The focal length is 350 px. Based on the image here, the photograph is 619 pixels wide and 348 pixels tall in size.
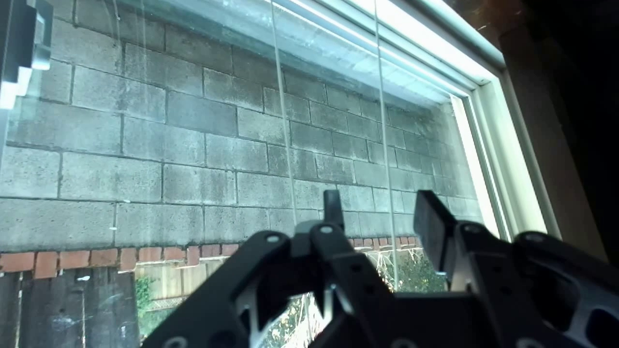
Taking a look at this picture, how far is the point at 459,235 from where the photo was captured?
0.123 metres

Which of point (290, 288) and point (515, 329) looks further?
point (290, 288)

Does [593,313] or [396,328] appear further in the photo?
[593,313]

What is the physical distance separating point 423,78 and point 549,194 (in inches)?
12.05

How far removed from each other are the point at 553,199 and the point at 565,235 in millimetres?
46

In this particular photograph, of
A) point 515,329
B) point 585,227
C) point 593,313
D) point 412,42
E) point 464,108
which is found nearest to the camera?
point 515,329

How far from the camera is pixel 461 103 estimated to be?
74.5 centimetres

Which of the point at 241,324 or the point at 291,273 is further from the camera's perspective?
the point at 291,273

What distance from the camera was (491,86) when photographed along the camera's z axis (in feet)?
2.392

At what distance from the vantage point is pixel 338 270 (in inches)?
3.76

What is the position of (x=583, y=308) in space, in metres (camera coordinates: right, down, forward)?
(0.078, 0.038, 0.102)

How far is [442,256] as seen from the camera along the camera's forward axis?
138mm

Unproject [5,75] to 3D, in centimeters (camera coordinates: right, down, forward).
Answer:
(-14.7, -4.8, 17.0)

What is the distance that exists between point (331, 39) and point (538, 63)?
288mm

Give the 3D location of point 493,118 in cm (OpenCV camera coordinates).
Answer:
(36.7, -11.6, 71.8)

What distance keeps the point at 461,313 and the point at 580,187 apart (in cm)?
45.2

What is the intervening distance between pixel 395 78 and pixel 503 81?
0.231 m

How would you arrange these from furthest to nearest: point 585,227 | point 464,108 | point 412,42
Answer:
1. point 464,108
2. point 412,42
3. point 585,227

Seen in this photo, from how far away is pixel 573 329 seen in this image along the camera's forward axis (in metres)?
0.107

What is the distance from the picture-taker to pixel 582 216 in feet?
1.412

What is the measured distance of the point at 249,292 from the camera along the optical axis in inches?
3.79

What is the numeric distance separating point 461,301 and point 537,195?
2.149 ft

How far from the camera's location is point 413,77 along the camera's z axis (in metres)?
0.660
